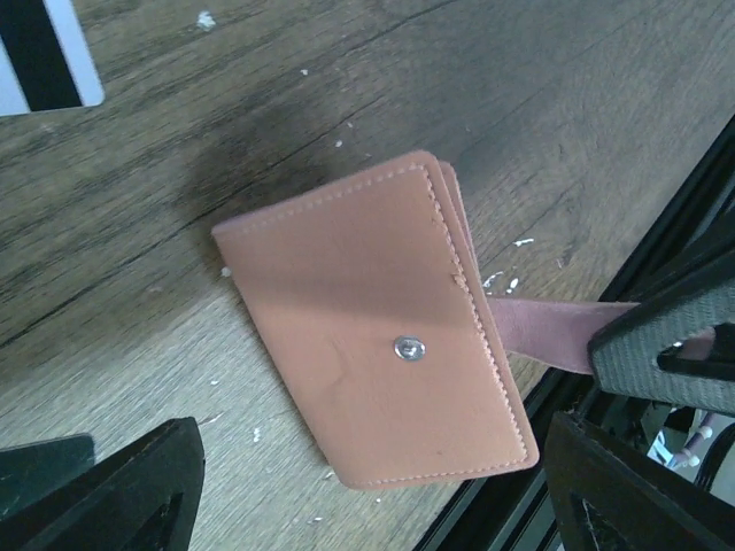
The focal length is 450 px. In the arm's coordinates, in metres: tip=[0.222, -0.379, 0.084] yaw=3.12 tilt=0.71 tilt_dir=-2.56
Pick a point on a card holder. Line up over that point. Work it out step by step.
Card holder: pixel (368, 333)
Spot straight below the gripper: (250, 370)
Gap right in the picture ≈ 0.023 m
Gap up in the picture ≈ 0.016 m
Picture right, in the arm's axes = (cos(yaw), sin(yaw)) = (cos(3.12), sin(3.12)) = (-1.000, 0.022)
Picture up, in the arm's axes = (-sin(yaw), cos(yaw)) = (-0.022, -1.000)
Move = gap right × picture right + gap up × picture up = 0.023 × (-1.000, 0.022) + 0.016 × (-0.022, -1.000) = (-0.023, -0.015) m
New position = tip + move = (0.222, -0.379) + (-0.023, -0.015) = (0.199, -0.394) m
Length of the move = √((-0.023)² + (-0.015)²) = 0.027 m
Lined up before moving (within 0.02 m)? 0.027 ≥ 0.02, so no
